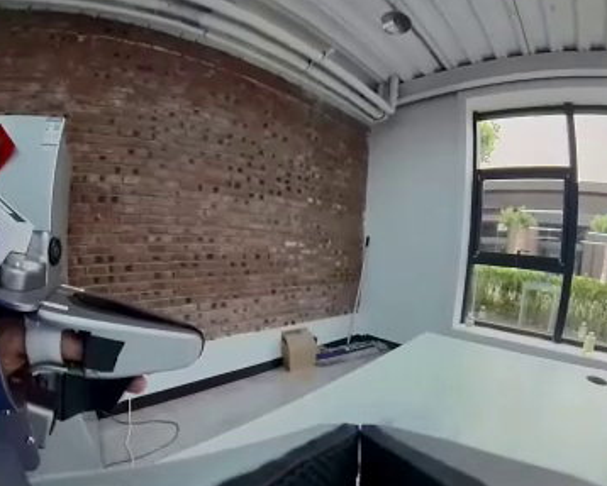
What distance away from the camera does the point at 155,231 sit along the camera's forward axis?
5.415ft

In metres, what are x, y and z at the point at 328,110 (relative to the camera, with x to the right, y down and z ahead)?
(0.210, -1.361, 2.574)

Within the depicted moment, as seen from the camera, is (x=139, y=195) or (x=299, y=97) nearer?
(x=139, y=195)

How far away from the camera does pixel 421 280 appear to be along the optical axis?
2.35 m

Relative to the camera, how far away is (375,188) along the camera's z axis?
2.87 metres

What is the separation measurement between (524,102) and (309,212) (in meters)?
2.35

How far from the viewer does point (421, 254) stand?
237.7 centimetres

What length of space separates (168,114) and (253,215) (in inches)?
37.59

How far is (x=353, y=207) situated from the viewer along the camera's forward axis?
9.241ft

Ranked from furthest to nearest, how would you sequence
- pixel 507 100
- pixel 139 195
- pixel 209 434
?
pixel 507 100
pixel 139 195
pixel 209 434

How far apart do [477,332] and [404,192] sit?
1614mm

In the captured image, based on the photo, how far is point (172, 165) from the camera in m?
1.72

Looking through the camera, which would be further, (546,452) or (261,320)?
(261,320)

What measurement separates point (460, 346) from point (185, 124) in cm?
207.0

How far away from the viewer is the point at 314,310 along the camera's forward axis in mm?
2471

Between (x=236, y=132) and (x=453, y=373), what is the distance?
6.923 feet

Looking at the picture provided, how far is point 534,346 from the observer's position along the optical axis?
4.670 ft

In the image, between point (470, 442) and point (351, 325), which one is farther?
point (351, 325)

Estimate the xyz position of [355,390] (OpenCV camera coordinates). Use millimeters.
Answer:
(86, 264, 400)

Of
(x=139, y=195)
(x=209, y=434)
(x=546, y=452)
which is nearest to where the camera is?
(x=546, y=452)

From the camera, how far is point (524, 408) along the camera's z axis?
27.1 centimetres

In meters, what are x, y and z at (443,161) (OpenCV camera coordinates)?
(1.330, -0.859, 2.288)

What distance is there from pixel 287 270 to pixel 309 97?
1.67 m
